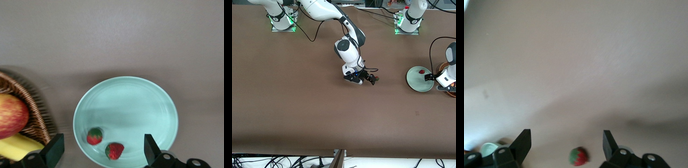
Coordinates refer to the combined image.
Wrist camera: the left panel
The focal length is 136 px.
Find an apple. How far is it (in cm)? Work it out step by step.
Position in the image: (10, 115)
Edges: (14, 97), (14, 134)
Apparent size = 134 - 97 = 37 px
Real size ≈ 6.1 cm
Distance from the camera = focal length × real size / apparent size = 136 × 6.1 / 37 = 22.4 cm
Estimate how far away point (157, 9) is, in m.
0.231
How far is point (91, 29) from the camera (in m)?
0.239
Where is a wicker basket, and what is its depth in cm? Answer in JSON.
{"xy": [33, 115], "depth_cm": 25.4}
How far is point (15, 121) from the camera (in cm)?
21.5
